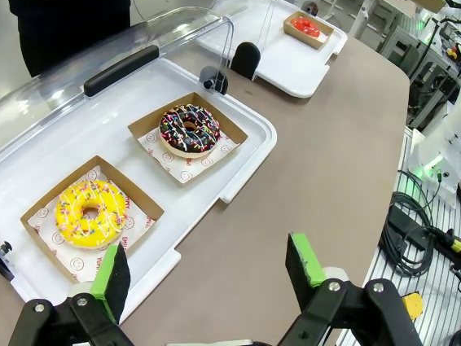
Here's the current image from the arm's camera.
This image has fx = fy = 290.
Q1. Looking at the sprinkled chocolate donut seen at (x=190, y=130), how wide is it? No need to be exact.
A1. 92 millimeters

